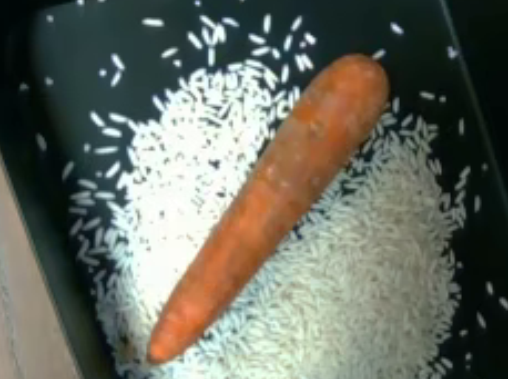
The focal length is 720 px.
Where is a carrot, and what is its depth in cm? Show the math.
Position in the image: (324, 131)
Endpoints: (150, 361), (373, 63)
Size in the image = sqrt((373 - 150)^2 + (361 - 63)^2) = 372 px
Real size: about 12.9 cm
Distance = focal length * real size / size in the image = 720 * 12.9 / 372 = 25.0 cm
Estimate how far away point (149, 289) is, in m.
0.25
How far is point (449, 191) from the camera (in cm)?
29.4
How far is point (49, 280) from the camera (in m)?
0.22
